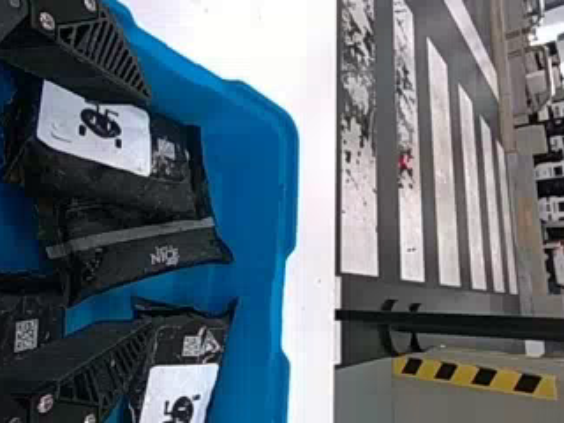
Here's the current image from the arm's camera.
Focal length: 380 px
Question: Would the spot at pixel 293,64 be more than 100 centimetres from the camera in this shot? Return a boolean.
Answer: False

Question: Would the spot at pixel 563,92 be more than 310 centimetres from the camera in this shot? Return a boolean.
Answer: True

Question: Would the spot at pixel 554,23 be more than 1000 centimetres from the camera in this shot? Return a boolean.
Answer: False

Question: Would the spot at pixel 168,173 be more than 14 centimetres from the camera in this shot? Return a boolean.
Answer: True

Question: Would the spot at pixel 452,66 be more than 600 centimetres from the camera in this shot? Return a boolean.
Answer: False

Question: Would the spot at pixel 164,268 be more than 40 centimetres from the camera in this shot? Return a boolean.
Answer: False

